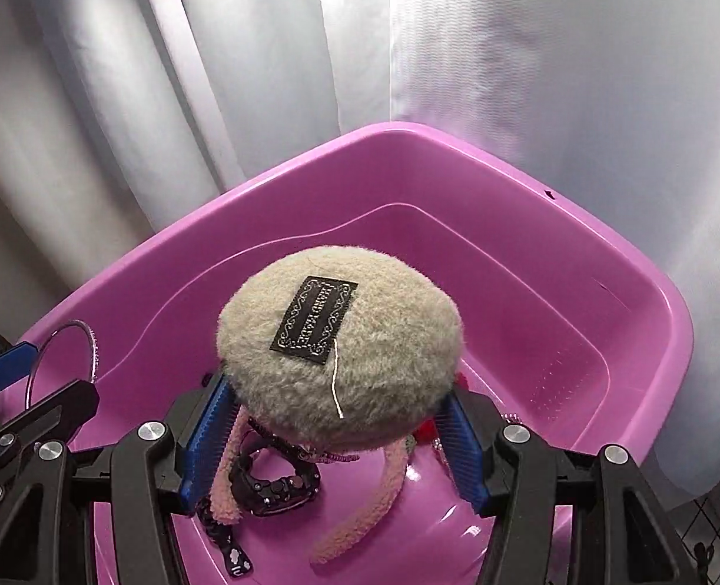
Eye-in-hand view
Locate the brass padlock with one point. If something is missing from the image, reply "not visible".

not visible

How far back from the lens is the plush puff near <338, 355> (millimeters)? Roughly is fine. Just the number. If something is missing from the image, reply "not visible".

91

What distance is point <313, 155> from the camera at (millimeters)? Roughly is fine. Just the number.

234

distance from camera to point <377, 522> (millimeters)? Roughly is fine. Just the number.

233

